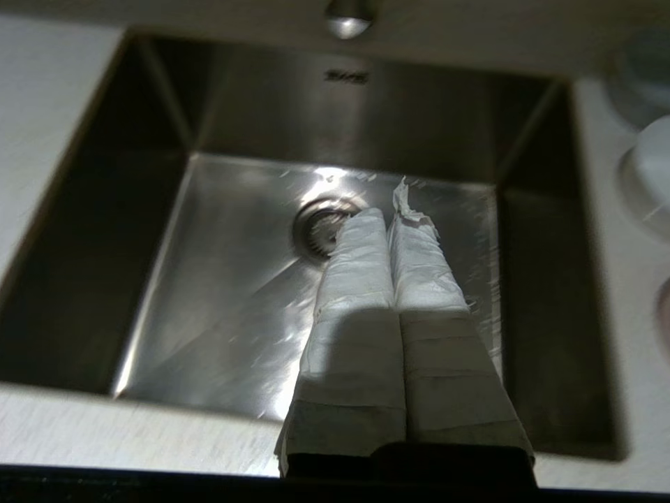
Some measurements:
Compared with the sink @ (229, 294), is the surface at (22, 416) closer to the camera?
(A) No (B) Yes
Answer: B
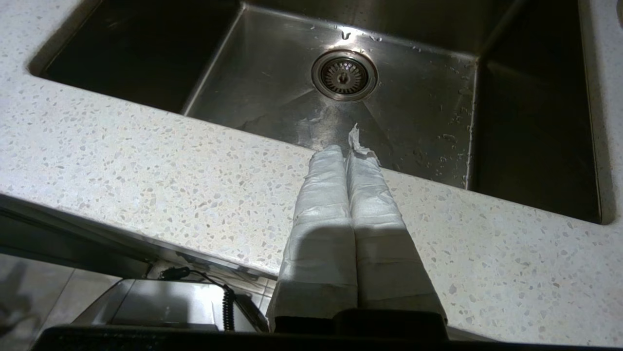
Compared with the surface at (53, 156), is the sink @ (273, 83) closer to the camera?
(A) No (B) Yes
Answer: A
